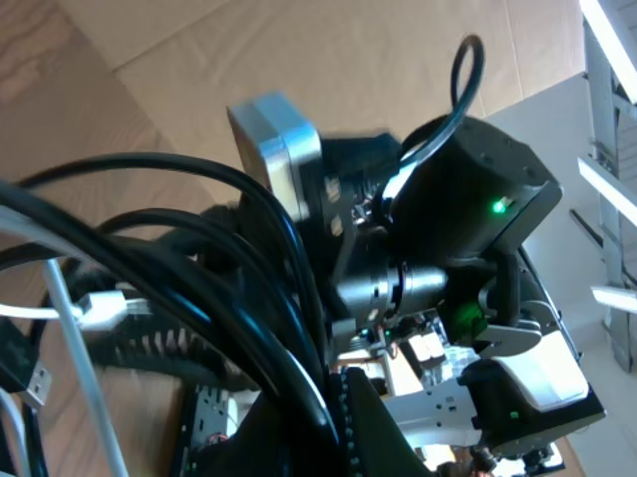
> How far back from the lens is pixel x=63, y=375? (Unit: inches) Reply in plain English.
The camera is separated from pixel x=63, y=375 by 17.0 inches.
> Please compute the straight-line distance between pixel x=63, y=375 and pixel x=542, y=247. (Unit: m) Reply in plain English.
The direct distance between pixel x=63, y=375 and pixel x=542, y=247 works out to 4.864 meters.
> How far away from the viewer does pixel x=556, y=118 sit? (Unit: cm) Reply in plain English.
Seen from the camera, pixel x=556, y=118 lies at a depth of 369.4 centimeters.
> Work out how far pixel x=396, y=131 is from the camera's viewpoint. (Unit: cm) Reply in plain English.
From the viewpoint of this photo, pixel x=396, y=131 is 87.2 centimeters away.
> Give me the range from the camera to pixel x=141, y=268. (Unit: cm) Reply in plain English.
The estimated depth of pixel x=141, y=268 from the camera is 7.9 centimeters.
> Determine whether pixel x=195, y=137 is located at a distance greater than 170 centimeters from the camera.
No.
